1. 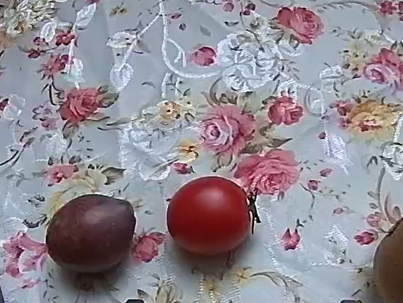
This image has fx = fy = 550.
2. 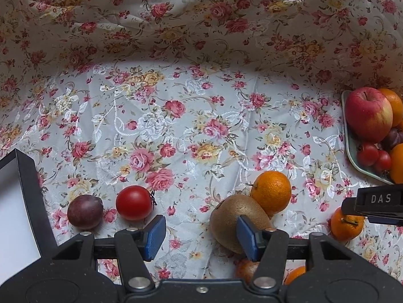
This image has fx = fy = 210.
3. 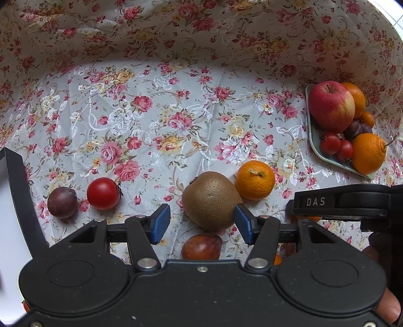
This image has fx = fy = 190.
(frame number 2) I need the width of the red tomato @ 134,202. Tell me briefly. Best guess: 1.4 inches.
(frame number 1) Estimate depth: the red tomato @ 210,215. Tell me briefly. 8.8 inches.
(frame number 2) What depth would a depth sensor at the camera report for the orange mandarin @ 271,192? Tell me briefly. 7.3 inches from the camera.
